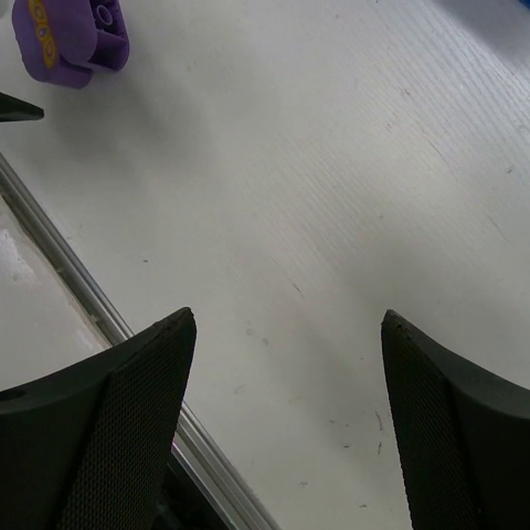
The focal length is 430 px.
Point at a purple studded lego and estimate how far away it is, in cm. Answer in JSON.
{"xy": [70, 39], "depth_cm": 30.5}
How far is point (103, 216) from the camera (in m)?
0.370
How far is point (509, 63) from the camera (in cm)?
24.1
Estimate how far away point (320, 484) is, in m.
0.346
